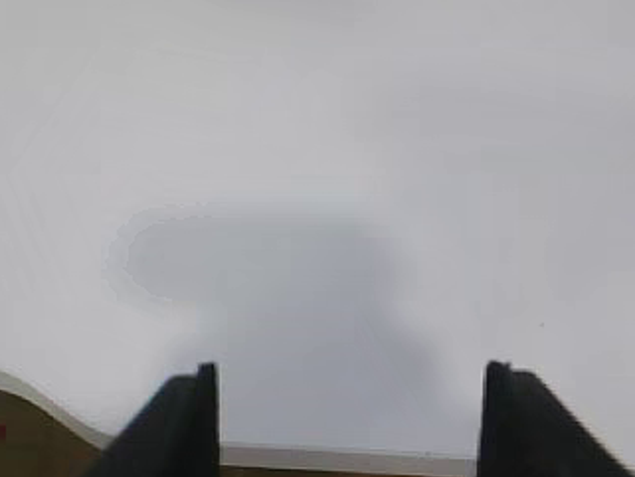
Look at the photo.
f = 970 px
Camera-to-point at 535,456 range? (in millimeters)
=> 94 mm
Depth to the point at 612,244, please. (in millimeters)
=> 376 mm
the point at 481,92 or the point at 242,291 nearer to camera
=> The point at 242,291
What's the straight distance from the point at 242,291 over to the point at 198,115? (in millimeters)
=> 87 mm
